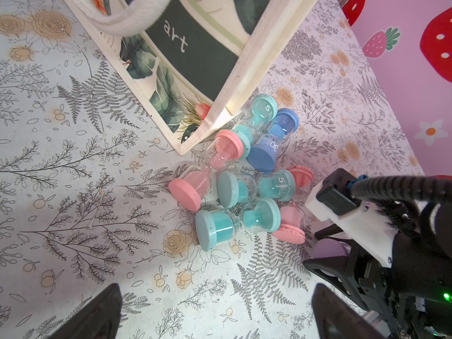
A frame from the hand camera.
The bag handle at <126, 23> sits on which side of the fingers, left or right? Use a full sentence. -> Measured against the claw, the bag handle at <126, 23> lies left.
Looking down the gripper's axis, how far ahead of the tips is the bag handle at <126, 23> in mm? Roughly is fine. Use a full sentence. -> Along where the gripper points, the separation between its tips and the bag handle at <126, 23> is 104 millimetres.
